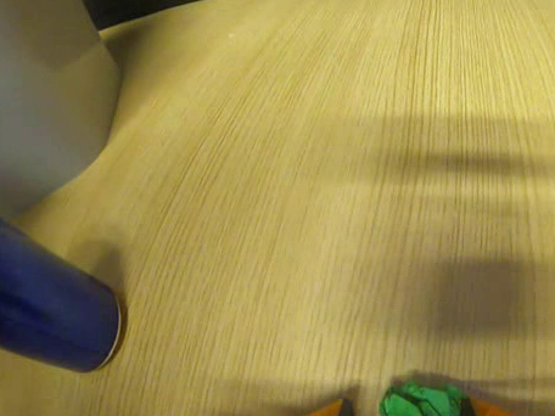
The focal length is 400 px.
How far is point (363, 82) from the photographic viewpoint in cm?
27.0

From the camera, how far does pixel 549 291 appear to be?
14.8 cm

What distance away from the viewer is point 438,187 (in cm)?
20.0

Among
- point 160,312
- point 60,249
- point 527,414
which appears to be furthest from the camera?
point 60,249

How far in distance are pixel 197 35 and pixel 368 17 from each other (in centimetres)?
18.8

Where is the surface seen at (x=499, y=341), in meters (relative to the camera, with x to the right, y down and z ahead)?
(0.097, 0.068, 0.145)

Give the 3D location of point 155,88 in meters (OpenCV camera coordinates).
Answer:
(-0.127, -0.132, 0.360)

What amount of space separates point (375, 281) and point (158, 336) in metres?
0.126

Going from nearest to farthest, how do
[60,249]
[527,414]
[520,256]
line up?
[527,414] < [520,256] < [60,249]

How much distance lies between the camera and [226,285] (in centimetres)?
20.8

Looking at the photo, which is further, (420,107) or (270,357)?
(420,107)

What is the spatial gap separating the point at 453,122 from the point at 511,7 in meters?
0.202

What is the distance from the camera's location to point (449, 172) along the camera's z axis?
204 mm

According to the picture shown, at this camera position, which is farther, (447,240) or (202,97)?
(202,97)

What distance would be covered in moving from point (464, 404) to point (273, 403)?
3.48 inches

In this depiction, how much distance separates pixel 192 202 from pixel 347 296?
12.3 centimetres

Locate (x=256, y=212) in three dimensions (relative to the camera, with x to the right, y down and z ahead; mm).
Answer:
(-13, 3, 229)

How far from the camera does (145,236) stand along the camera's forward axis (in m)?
0.248

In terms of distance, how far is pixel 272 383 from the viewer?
0.557ft

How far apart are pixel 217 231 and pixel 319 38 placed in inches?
8.63

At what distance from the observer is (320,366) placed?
6.57 inches

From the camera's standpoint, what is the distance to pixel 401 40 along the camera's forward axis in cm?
29.0
